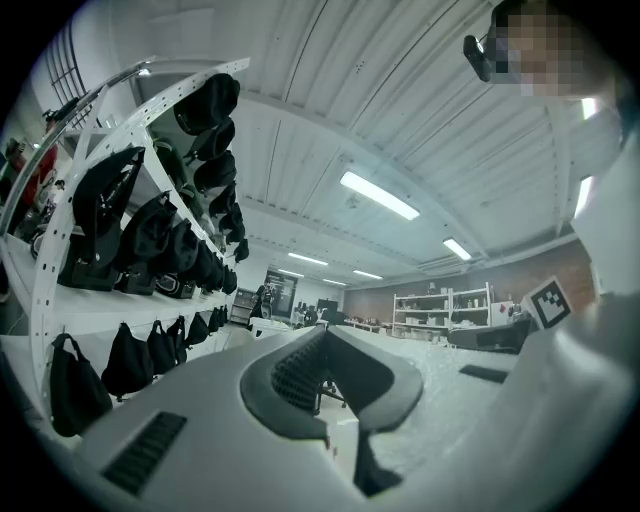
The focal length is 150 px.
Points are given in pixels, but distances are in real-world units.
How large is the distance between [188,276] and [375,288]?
549.2cm

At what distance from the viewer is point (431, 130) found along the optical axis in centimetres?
105.5

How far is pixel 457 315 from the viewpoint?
2821 millimetres

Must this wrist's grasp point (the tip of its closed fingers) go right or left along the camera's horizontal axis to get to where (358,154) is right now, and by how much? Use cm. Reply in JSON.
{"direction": "right", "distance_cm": 36.7}

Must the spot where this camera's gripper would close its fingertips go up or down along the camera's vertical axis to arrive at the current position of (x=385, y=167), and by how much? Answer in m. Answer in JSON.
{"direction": "up", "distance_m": 0.993}

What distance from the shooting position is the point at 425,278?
164.14 inches

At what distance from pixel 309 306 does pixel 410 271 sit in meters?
3.75

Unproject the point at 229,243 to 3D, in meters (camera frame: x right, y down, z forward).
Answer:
(-0.818, -0.091, 1.210)

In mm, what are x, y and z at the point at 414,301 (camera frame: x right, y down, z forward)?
(2877, 1491, 4152)

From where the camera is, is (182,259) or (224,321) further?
(224,321)

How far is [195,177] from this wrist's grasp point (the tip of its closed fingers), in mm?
759

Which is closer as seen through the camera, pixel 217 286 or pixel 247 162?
pixel 217 286

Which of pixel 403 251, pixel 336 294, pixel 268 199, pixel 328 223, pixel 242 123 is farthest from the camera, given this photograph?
pixel 336 294

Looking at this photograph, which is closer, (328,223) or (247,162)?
(247,162)

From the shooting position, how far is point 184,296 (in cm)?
81.7

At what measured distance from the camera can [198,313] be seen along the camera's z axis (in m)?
0.79

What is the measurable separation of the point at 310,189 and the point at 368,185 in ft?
3.42

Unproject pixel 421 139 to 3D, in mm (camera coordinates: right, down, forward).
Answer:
(1043, -1202, 1183)

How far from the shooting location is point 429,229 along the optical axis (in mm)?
2571

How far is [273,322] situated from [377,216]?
104.89 inches

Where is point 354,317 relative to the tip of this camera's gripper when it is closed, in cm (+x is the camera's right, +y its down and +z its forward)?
(122.2, 236.9, 528.1)

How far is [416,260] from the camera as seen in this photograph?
4034 millimetres

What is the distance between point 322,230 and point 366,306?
142.19 inches

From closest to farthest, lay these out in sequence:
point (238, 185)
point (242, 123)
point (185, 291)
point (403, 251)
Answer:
point (185, 291) → point (242, 123) → point (238, 185) → point (403, 251)

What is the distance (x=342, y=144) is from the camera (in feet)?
4.26

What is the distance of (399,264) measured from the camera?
4.42 metres

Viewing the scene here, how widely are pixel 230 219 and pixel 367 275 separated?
4724 millimetres
